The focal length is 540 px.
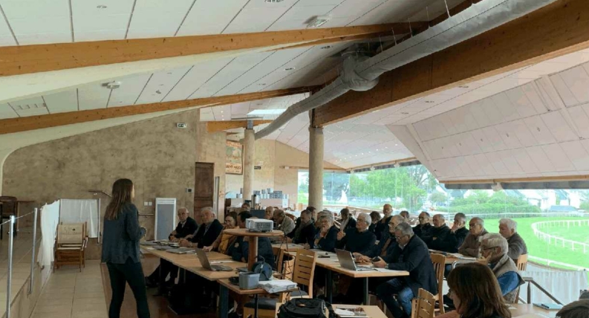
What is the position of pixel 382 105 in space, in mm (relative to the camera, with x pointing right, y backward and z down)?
(1761, -10786, -1057)

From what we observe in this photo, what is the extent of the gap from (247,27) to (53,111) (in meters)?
6.26

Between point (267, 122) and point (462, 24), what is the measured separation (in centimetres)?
1686

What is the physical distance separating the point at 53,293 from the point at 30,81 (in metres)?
3.18

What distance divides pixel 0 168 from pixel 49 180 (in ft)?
3.49

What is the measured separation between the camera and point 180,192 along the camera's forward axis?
43.9ft

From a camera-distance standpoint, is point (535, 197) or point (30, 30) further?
point (535, 197)

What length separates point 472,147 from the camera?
46.1ft

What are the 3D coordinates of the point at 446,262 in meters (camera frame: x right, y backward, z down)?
(2.00, -7.13, 1.37)

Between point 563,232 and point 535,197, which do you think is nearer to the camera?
point 563,232

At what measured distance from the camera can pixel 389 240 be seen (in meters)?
7.69

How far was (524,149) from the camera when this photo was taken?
40.2ft

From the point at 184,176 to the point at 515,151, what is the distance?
7.97 meters

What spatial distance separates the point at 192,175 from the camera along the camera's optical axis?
1346cm

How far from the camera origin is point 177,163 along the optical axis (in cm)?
1343

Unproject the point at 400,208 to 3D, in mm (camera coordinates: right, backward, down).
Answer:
(4258, -21630, 1984)

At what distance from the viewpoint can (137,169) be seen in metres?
13.2

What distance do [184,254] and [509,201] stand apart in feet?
34.7

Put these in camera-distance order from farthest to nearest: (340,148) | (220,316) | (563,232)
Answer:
(340,148) → (563,232) → (220,316)

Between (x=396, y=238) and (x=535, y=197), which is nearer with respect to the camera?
(x=396, y=238)

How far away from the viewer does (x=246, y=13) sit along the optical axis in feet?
20.4

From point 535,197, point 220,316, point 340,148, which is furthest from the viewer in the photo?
point 340,148

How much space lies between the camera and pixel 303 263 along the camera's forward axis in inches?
240
